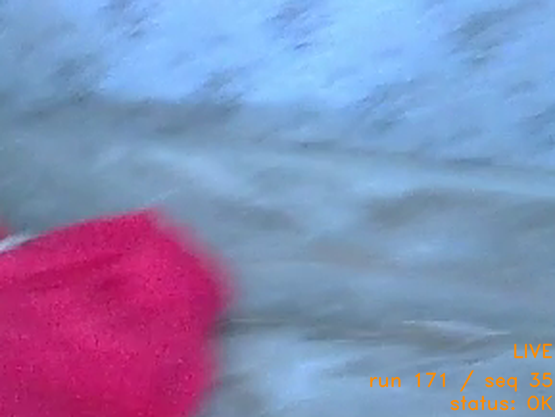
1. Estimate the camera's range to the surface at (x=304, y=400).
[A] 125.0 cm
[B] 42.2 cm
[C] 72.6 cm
B
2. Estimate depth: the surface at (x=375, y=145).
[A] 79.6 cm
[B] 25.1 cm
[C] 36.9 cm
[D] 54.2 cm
D
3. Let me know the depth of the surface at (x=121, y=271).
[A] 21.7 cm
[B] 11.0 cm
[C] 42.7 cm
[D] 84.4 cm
C
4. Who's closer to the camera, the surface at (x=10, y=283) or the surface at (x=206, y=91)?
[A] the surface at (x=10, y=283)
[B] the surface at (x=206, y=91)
A
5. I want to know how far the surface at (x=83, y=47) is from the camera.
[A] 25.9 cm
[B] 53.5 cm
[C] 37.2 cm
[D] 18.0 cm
B
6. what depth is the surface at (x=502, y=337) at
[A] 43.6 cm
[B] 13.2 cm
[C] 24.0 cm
A
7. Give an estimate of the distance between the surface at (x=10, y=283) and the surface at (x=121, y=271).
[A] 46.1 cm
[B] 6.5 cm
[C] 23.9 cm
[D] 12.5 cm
B
